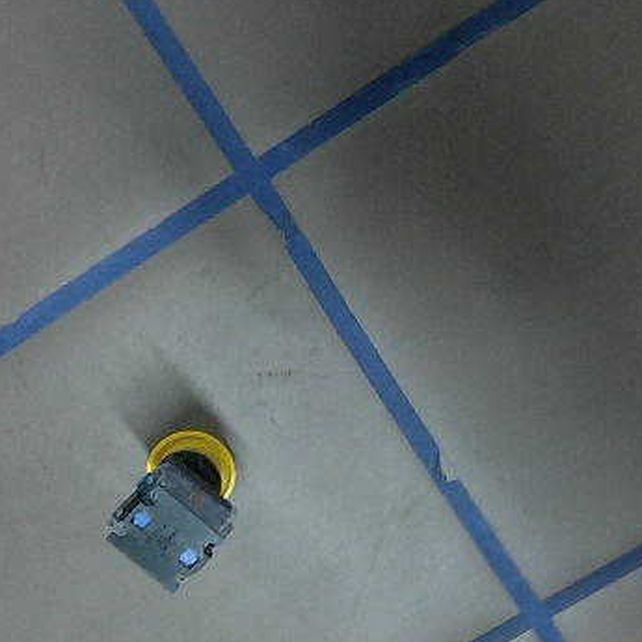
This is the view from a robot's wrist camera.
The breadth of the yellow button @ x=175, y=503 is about 37 millimeters.
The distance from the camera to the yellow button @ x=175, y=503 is 303 millimeters.
